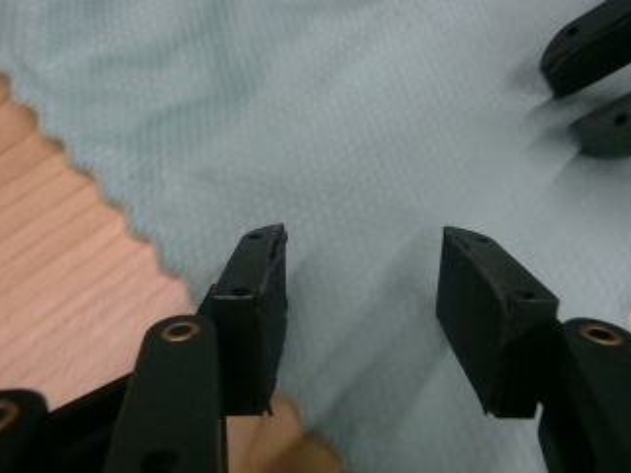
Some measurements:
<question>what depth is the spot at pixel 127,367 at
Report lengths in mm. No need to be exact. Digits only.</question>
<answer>104</answer>
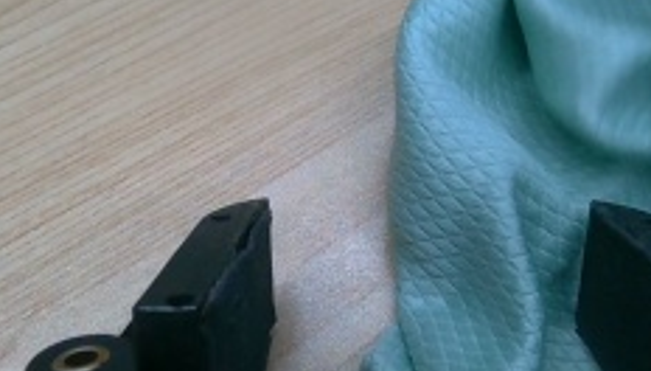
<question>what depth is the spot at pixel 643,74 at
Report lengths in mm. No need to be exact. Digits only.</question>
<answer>100</answer>
